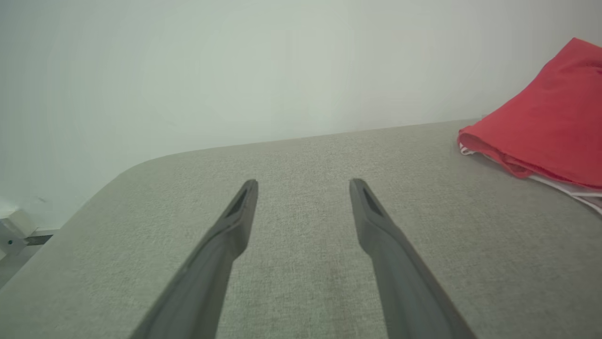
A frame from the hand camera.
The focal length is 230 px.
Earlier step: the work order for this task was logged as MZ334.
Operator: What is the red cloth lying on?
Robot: The red cloth is lying on a grey, fabric-like surface.
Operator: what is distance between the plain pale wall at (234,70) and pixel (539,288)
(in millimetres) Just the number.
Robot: 556
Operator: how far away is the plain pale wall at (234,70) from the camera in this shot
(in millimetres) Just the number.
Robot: 490
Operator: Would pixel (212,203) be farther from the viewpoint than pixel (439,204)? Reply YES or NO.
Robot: YES
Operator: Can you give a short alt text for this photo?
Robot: Gripper over grey surface with red cloth
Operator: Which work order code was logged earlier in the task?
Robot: The work order was logged as MZ334.
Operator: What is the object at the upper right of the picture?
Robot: It is a piece of red fabric with a white edge or cord showing beneath it.
